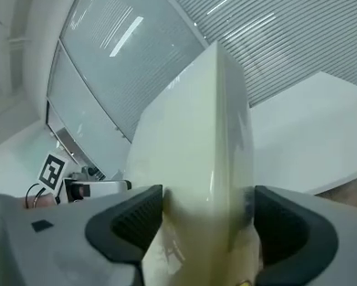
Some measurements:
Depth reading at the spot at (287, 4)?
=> 312mm
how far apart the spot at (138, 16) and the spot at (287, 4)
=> 856mm
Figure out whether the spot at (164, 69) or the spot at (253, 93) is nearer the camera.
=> The spot at (253, 93)
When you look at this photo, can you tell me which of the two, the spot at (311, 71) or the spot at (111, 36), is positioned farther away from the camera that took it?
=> The spot at (111, 36)
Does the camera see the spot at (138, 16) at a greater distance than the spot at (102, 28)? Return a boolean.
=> False
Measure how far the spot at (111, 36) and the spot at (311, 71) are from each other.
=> 1301mm
